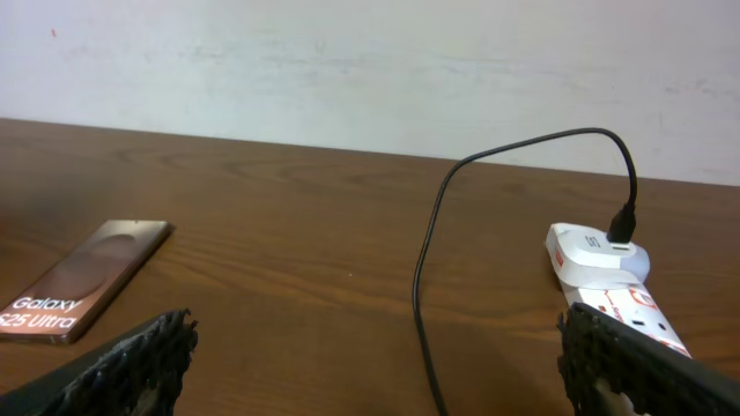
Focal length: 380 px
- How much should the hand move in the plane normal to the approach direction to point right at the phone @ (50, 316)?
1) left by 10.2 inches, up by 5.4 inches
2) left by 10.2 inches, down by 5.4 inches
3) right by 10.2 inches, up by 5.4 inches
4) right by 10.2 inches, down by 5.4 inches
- 2
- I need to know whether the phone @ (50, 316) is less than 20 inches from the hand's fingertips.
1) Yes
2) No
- 1
